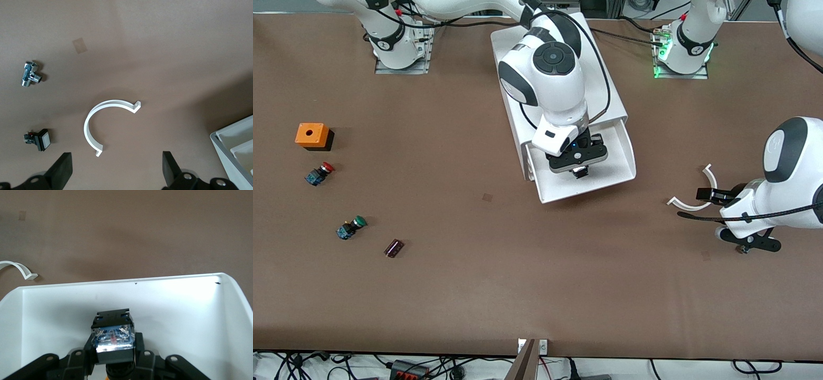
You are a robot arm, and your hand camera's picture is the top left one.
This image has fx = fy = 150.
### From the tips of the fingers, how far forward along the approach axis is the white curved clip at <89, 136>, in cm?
24.3 centimeters.

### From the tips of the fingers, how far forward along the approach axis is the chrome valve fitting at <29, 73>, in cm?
18.3 centimeters.

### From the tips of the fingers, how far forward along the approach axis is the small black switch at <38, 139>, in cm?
22.0 centimeters.

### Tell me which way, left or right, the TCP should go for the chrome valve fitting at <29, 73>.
Left.

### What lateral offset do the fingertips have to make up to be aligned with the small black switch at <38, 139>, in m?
0.218 meters left.

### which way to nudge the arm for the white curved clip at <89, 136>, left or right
Left.

